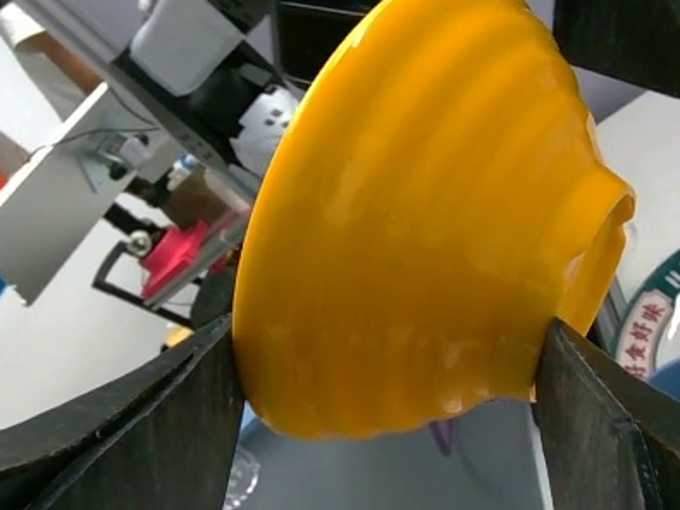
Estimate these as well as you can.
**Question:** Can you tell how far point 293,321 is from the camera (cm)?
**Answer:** 13.1 centimeters

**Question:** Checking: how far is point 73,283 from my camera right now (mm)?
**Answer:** 2382 millimeters

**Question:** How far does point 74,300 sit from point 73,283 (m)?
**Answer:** 0.097 meters

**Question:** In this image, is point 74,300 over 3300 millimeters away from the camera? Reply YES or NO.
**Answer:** NO

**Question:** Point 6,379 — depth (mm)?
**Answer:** 2242 millimeters

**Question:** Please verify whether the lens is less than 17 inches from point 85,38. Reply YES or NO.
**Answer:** NO

